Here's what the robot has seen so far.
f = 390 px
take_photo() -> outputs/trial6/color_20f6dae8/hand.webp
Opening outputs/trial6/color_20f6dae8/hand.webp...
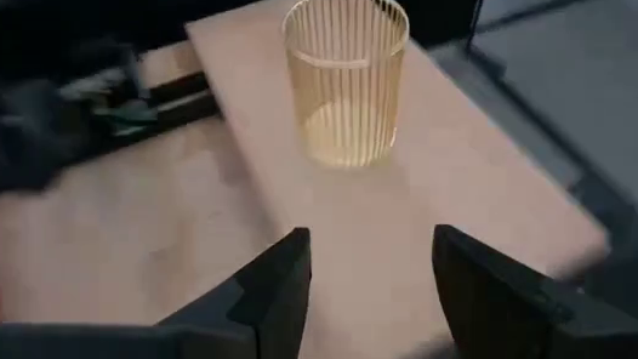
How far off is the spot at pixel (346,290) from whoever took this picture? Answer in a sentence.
The camera sees the spot at pixel (346,290) at a depth of 26.2cm.

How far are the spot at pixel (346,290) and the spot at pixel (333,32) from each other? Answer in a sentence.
The spot at pixel (346,290) and the spot at pixel (333,32) are 19.7cm apart.

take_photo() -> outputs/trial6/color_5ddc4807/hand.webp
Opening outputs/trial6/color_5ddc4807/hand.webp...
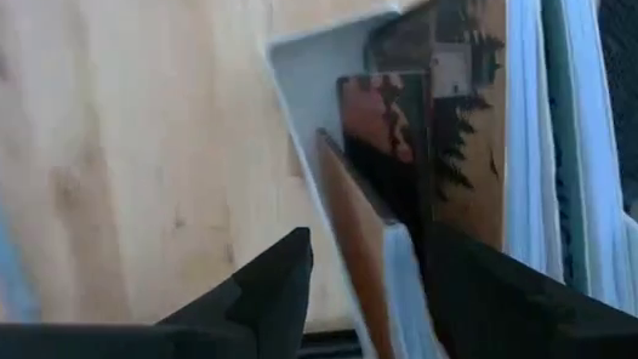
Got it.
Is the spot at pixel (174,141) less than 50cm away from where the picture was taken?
Yes.

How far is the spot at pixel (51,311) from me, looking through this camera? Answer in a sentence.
Looking through the camera, the spot at pixel (51,311) is about 33.2cm away.

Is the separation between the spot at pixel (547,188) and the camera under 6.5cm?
No.

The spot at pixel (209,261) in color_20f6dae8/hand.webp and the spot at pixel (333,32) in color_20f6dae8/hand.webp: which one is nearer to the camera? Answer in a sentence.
In the depth comparison of the spot at pixel (209,261) in color_20f6dae8/hand.webp and the spot at pixel (333,32) in color_20f6dae8/hand.webp, the closer one is the spot at pixel (333,32) in color_20f6dae8/hand.webp.

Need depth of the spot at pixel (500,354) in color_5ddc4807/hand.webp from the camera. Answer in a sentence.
The camera is separated from the spot at pixel (500,354) in color_5ddc4807/hand.webp by 7.1cm.

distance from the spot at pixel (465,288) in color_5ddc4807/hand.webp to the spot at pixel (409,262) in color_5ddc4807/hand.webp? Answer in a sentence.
A string stretched from the spot at pixel (465,288) in color_5ddc4807/hand.webp to the spot at pixel (409,262) in color_5ddc4807/hand.webp would measure 2.7cm.

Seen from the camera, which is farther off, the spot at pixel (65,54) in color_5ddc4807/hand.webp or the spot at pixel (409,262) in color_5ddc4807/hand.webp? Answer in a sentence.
Depth comparison of the spot at pixel (65,54) in color_5ddc4807/hand.webp and the spot at pixel (409,262) in color_5ddc4807/hand.webp: the farther is the spot at pixel (65,54) in color_5ddc4807/hand.webp.

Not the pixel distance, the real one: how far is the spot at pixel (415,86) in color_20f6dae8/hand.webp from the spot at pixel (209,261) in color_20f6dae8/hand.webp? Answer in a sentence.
The direct distance between the spot at pixel (415,86) in color_20f6dae8/hand.webp and the spot at pixel (209,261) in color_20f6dae8/hand.webp works out to 28.9cm.

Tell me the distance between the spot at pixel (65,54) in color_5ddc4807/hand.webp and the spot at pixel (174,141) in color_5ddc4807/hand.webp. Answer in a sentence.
The estimated distance from the spot at pixel (174,141) in color_5ddc4807/hand.webp to the spot at pixel (65,54) in color_5ddc4807/hand.webp is 9.5cm.

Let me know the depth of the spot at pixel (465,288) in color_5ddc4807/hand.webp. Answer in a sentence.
The spot at pixel (465,288) in color_5ddc4807/hand.webp sits 8.5cm from the camera.

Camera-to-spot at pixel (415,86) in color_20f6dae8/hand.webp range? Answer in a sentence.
The z-distance from the camera to the spot at pixel (415,86) in color_20f6dae8/hand.webp is 36.1cm.

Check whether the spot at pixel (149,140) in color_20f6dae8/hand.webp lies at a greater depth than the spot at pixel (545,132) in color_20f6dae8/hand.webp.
No.

